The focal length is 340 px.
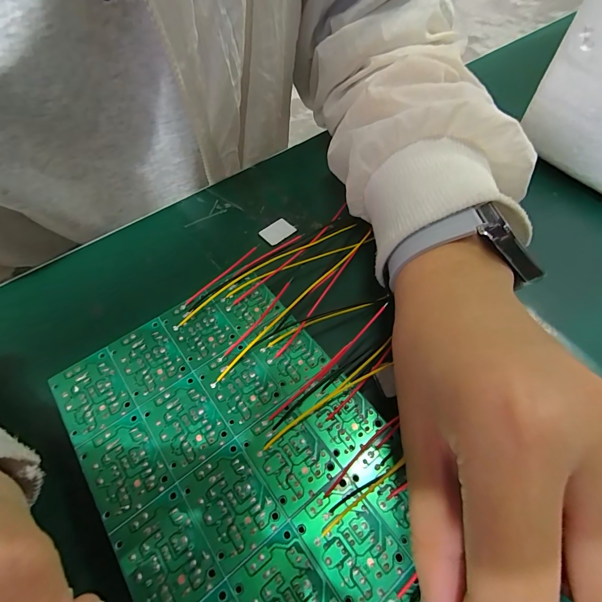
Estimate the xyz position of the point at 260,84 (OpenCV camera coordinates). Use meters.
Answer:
(-0.025, -0.132, 0.208)

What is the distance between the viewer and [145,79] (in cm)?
19.6

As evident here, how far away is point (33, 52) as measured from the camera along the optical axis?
0.504 ft

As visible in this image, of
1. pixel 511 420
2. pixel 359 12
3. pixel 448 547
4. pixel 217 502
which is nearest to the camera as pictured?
pixel 511 420

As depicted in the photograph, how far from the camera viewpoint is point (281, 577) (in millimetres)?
111

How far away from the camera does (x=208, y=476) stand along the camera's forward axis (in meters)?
0.127

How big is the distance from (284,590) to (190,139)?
237 millimetres

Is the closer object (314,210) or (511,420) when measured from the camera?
(511,420)

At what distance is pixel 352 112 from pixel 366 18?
57 millimetres

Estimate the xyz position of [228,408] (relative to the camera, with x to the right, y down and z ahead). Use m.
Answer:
(-0.030, 0.044, 0.141)

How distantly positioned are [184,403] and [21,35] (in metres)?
0.175

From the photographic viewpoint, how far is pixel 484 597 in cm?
7.3

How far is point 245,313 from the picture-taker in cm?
16.6

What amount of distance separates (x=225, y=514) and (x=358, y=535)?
0.153 ft

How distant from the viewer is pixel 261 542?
116 mm

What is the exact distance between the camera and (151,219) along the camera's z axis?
0.221 metres

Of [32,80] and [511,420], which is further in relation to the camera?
[32,80]

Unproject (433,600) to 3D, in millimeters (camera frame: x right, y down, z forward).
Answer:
(37, 83, 95)

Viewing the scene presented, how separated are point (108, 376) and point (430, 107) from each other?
0.189 metres

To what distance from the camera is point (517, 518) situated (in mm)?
72

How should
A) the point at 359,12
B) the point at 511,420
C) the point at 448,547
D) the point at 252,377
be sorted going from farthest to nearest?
the point at 359,12 > the point at 252,377 > the point at 448,547 > the point at 511,420

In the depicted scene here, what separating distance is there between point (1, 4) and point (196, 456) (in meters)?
0.203
